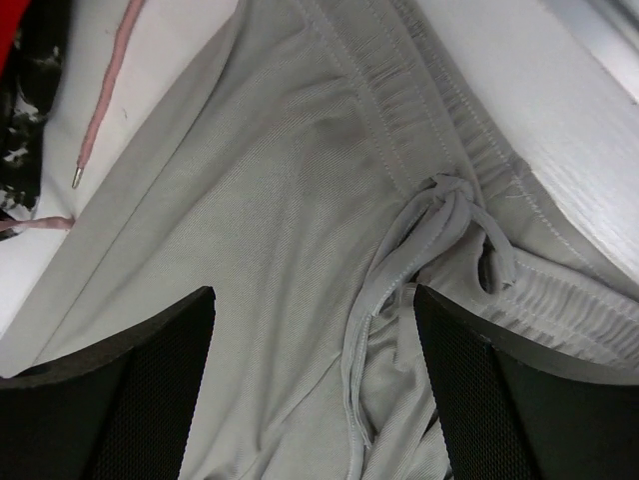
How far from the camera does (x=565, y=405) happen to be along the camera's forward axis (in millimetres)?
60

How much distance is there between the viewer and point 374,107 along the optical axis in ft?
0.589

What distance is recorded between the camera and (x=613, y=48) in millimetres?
153

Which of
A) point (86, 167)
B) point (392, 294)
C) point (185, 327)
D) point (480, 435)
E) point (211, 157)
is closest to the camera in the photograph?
point (480, 435)

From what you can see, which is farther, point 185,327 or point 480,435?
point 185,327

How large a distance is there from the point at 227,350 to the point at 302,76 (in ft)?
0.567

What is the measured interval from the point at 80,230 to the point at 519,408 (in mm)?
283

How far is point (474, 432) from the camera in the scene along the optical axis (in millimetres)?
95

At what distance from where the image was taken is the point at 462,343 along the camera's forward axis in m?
0.102

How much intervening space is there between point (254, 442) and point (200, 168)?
7.36 inches

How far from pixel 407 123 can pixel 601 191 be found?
3.49 inches

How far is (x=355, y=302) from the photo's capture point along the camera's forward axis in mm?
208

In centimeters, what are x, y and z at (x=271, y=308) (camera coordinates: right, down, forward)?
(-2.8, 4.0, 23.3)

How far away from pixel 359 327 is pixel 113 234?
0.573 ft

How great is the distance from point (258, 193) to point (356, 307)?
0.082 metres

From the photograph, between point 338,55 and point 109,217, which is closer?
point 338,55

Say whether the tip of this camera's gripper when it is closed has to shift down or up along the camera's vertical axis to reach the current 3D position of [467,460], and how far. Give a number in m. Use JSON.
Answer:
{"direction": "down", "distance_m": 0.036}

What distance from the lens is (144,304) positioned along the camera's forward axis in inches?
10.50

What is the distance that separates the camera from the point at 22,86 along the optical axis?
22.0 cm

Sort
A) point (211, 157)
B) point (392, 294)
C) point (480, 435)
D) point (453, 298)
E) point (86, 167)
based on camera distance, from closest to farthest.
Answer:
point (480, 435) < point (453, 298) < point (392, 294) < point (211, 157) < point (86, 167)

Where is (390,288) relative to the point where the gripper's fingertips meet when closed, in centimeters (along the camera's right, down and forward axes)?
(3.8, 0.3, 4.5)

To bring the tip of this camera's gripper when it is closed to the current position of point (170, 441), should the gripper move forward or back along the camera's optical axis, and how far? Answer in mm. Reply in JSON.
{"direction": "back", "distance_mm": 46}

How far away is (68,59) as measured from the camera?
0.231 meters

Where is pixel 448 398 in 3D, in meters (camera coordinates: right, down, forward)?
(0.038, 0.046, 0.113)

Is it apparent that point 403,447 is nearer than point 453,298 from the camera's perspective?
No

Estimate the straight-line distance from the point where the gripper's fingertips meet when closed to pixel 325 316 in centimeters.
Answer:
7.6

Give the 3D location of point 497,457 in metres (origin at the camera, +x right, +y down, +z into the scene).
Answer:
(0.039, 0.046, 0.083)
